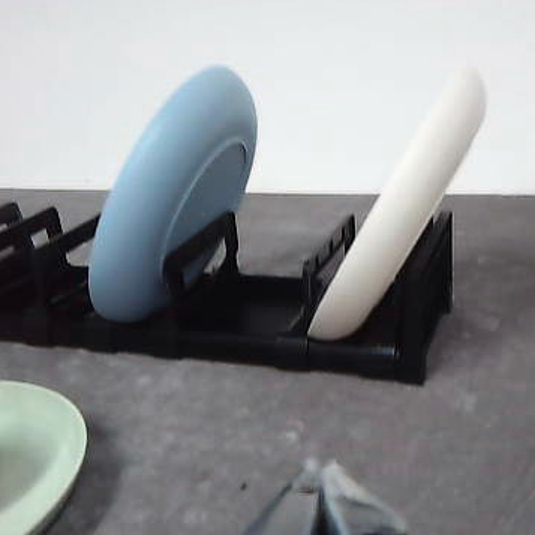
measured distance the rack at pixel <237, 316> to the cream plate at pixel <408, 198> ... 216 mm
the cream plate at pixel <408, 198> measured length ... 172 mm
depth order the blue plate at pixel <177, 192> vs the cream plate at pixel <408, 198> - farther ... the blue plate
depth to the rack ... 530 mm
